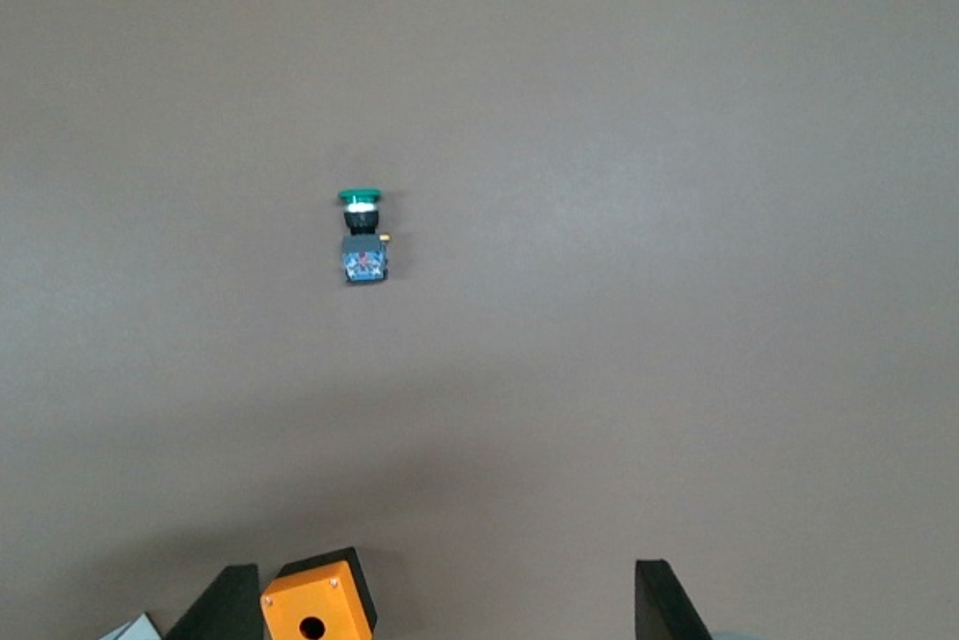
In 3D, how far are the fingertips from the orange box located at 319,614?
That's about 429 millimetres.
